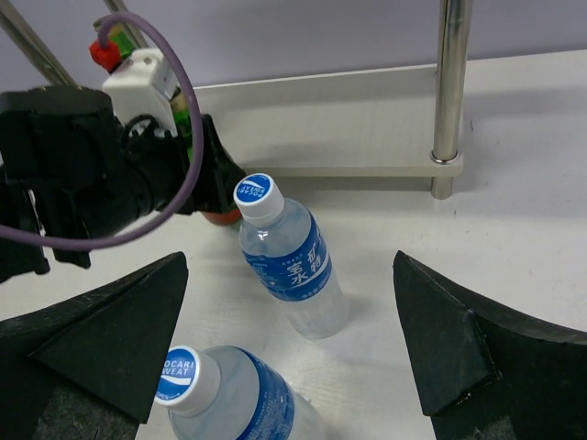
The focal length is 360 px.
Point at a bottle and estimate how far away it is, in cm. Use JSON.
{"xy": [282, 242], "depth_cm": 25.6}
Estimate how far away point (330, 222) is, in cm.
47.1
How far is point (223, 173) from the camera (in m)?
0.375
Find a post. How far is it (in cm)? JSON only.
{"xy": [447, 92], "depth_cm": 33.5}
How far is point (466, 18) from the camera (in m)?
0.284
